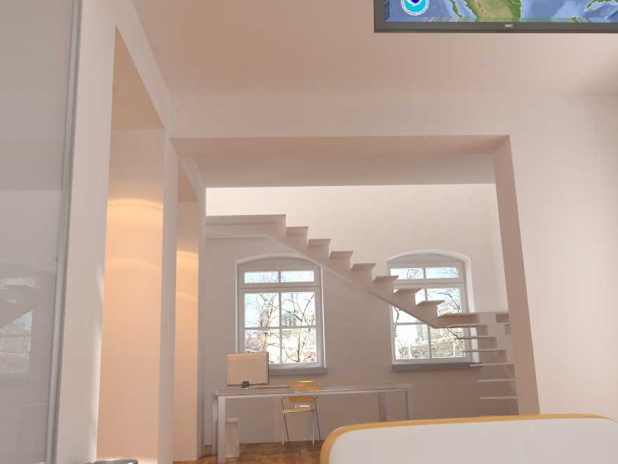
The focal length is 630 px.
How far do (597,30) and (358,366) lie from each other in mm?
6671

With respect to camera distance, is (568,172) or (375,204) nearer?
(568,172)

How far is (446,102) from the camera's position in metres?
5.90

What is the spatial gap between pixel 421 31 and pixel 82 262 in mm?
2095

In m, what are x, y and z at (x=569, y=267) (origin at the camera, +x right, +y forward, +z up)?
(2.34, 5.57, -0.31)

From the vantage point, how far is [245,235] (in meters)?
9.02

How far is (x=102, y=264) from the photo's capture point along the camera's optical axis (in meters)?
3.52

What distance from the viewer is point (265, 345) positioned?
11.3 meters

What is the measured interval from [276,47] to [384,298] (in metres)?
4.64

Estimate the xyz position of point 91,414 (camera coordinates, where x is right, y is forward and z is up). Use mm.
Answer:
(-1119, 3250, -941)

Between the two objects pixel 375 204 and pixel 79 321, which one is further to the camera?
pixel 375 204

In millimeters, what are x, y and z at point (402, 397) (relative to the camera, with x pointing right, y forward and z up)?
(1366, 9085, -2418)

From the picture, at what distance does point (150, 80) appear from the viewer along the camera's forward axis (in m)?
4.96

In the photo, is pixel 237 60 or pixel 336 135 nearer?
pixel 237 60

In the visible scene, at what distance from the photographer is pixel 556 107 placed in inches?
234

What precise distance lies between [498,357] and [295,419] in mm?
3097

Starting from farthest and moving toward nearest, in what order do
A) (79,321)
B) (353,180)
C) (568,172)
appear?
1. (353,180)
2. (568,172)
3. (79,321)

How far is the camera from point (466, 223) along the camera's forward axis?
975 centimetres

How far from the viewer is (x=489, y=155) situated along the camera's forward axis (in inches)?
297

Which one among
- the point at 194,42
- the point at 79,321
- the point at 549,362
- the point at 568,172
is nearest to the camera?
the point at 79,321

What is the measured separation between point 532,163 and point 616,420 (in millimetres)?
2367

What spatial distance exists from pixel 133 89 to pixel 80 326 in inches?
89.6

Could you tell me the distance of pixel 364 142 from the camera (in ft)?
19.5
